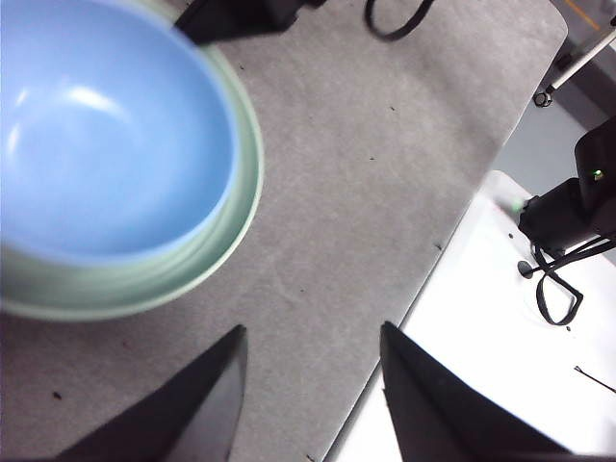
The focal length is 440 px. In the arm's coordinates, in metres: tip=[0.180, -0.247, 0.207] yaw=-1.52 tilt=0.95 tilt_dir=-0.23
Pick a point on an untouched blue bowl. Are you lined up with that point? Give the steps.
Untouched blue bowl: pixel (120, 132)
Going straight down, the gripper lands at: (211, 425)
Offset right in the image ≈ -0.083 m
Offset up in the image ≈ 0.153 m
Image right, in the arm's axes = (cos(yaw), sin(yaw)) = (cos(-1.52), sin(-1.52)) = (0.051, -0.999)
Image up, in the arm's axes = (-sin(yaw), cos(yaw)) = (0.999, 0.051)
Move = offset right × image right + offset up × image up = -0.083 × (0.051, -0.999) + 0.153 × (0.999, 0.051) = (0.149, 0.091) m
Goal = tip + move = (0.180, -0.247) + (0.149, 0.091) = (0.329, -0.156) m
Distance to move = √(0.149² + 0.091²) = 0.175 m
Lined up (within 0.02 m)? 0.175 ≥ 0.02, so no
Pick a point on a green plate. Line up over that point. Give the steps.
Green plate: pixel (43, 291)
Going straight down, the gripper lands at: (211, 425)
Offset right in the image ≈ -0.101 m
Offset up in the image ≈ 0.055 m
Image right, in the arm's axes = (cos(yaw), sin(yaw)) = (cos(-1.52), sin(-1.52)) = (0.051, -0.999)
Image up, in the arm's axes = (-sin(yaw), cos(yaw)) = (0.999, 0.051)
Move = offset right × image right + offset up × image up = -0.101 × (0.051, -0.999) + 0.055 × (0.999, 0.051) = (0.050, 0.104) m
Goal = tip + move = (0.180, -0.247) + (0.050, 0.104) = (0.230, -0.143) m
Distance to move = √(0.050² + 0.104²) = 0.115 m
Lined up already (within 0.02 m)? 0.115 ≥ 0.02, so no
